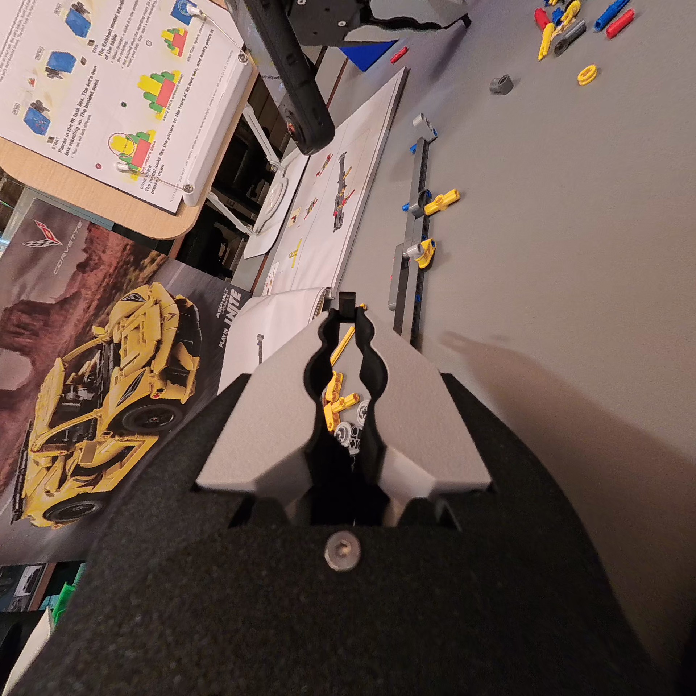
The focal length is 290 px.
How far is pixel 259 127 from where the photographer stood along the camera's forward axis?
0.474 m

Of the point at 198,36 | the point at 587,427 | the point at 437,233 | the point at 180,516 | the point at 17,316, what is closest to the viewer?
the point at 180,516

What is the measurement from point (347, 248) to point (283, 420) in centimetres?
23.8

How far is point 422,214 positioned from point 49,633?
18.97 inches

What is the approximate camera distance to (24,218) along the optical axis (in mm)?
324

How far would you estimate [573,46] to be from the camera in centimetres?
16.9

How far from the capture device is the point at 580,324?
0.405ft

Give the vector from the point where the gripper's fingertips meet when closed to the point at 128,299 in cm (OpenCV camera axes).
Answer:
(-28.2, -4.8, 22.3)

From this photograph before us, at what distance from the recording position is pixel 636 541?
93mm

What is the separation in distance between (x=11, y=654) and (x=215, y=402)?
1.197 meters

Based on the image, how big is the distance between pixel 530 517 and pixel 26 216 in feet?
1.673

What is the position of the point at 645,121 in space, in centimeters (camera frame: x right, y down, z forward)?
(13.1, -10.0, 12.9)

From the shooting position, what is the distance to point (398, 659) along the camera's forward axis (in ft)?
0.128

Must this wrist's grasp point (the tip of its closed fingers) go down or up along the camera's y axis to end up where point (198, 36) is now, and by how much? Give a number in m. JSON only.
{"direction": "up", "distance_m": 0.400}

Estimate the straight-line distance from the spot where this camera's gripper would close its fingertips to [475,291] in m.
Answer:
0.076

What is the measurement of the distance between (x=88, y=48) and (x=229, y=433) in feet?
1.870

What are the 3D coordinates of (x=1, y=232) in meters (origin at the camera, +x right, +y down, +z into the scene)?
(-4.659, -1.551, 3.923)

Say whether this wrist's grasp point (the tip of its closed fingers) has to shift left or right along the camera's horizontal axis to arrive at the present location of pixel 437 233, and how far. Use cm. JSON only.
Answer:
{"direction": "right", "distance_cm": 6.3}

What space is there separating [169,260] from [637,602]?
1.662ft

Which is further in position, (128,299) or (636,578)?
(128,299)

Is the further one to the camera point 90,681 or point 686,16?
point 686,16

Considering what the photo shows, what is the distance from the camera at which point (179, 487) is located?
0.063 metres

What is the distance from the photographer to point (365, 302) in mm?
243

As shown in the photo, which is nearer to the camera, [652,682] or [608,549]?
[652,682]

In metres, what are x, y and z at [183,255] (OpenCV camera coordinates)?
(-0.874, -0.494, 1.552)

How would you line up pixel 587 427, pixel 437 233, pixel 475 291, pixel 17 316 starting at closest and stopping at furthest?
pixel 587 427, pixel 475 291, pixel 437 233, pixel 17 316

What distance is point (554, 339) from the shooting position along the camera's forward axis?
0.129m
